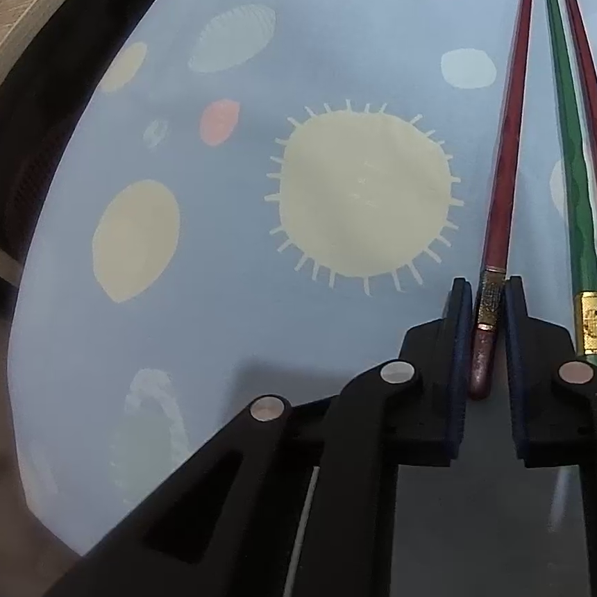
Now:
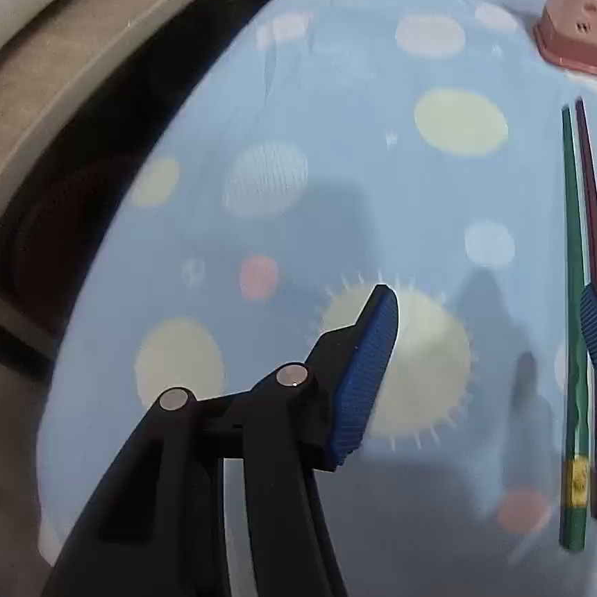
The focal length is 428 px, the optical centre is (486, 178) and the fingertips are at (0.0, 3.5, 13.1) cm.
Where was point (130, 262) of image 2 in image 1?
[97, 143]
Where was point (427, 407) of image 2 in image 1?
[404, 243]
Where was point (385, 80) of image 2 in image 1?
out of view
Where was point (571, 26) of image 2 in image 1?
out of view
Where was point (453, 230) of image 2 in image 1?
[428, 58]
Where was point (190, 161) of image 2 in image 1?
[158, 40]
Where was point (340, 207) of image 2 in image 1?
[306, 48]
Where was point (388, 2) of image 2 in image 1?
out of view
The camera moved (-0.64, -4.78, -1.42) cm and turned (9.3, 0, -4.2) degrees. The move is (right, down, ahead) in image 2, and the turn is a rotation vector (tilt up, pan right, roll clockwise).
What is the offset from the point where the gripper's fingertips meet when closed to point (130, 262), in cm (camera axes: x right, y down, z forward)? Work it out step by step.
In image 1: (97, 143)
Lens distortion: too large to triangulate
Depth by eye ≈ 14.9 cm
Right of the camera ≈ -17.1 cm
Down from the camera ≈ 4.1 cm
Offset = (right, down, depth) - fingertips = (-17.1, 4.1, 14.9) - (0.0, 3.5, 13.1) = (-17.1, 0.6, 1.8) cm
Would closing now pinch that exact spot? no
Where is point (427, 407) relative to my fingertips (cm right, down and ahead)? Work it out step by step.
In image 1: (404, 243)
Lens distortion: too large to triangulate
Depth by eye ≈ 14.2 cm
Right of the camera ≈ -2.2 cm
Down from the camera ≈ 8.6 cm
Offset = (right, down, depth) - fingertips = (-2.2, 8.6, 14.2) - (0.0, 3.5, 13.1) = (-2.2, 5.1, 1.1) cm
Would closing now pinch that exact spot? no
